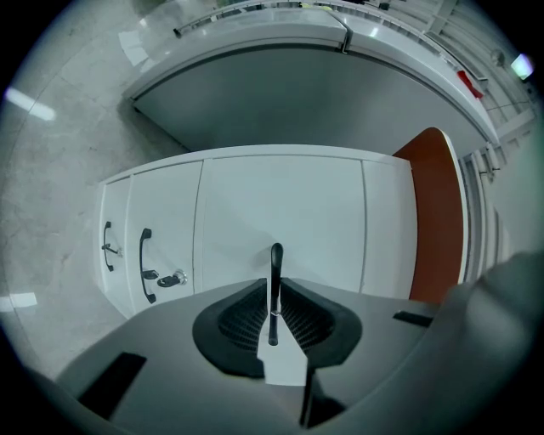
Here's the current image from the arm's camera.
Q1. How far is the surface at x=331, y=121 from me, looking through this camera? A rough figure will do.
A1. 37 cm or so.

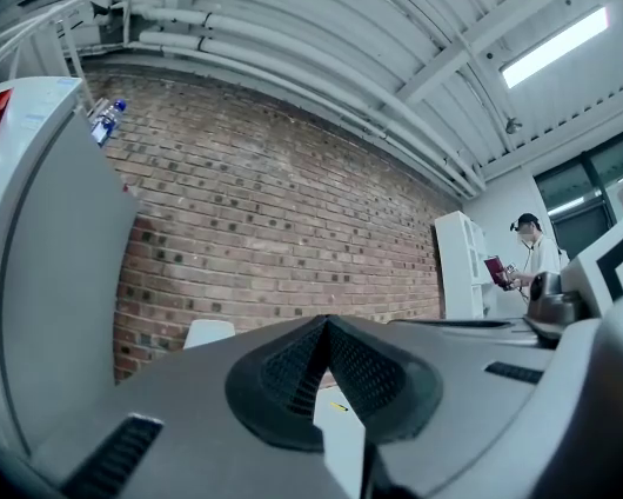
Q2. How far is the surface at x=470, y=266 from me, looking through this camera? A rough figure will do.
A2. 109 cm or so.

